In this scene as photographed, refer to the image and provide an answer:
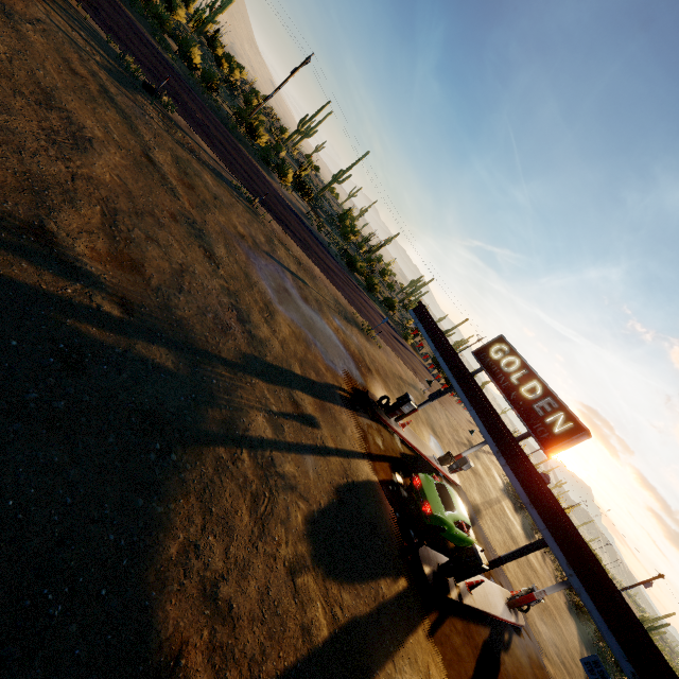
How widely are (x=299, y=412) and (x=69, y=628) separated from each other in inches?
276

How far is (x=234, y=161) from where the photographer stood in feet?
70.3

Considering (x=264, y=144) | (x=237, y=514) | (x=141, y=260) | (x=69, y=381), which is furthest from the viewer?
(x=264, y=144)

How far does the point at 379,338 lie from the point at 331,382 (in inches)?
557

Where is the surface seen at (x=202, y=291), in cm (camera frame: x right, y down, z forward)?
(-396, -139, 980)

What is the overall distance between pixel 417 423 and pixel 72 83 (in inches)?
897

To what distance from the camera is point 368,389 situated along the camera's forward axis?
59.1ft

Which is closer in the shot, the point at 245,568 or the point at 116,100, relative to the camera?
the point at 245,568

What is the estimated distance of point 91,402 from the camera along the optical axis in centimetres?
530

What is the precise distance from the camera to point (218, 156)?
739 inches

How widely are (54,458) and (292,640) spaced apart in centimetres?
474

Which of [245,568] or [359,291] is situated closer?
[245,568]

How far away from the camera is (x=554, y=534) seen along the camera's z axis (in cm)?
852

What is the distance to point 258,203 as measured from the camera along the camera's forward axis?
67.2 ft

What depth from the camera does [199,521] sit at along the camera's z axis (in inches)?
223

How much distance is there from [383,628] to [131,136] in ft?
54.2

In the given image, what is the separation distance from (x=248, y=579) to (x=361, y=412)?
9.66m

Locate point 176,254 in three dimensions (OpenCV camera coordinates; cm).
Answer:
(-472, -247, 984)

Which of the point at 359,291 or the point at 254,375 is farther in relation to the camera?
the point at 359,291

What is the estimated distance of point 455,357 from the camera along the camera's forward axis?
44.0ft

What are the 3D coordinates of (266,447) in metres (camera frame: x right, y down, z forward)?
(-1.73, 2.57, 8.10)

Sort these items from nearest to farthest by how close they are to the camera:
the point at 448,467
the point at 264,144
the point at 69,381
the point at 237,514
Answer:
the point at 69,381 < the point at 237,514 < the point at 448,467 < the point at 264,144

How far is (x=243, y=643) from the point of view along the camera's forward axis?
16.5 feet
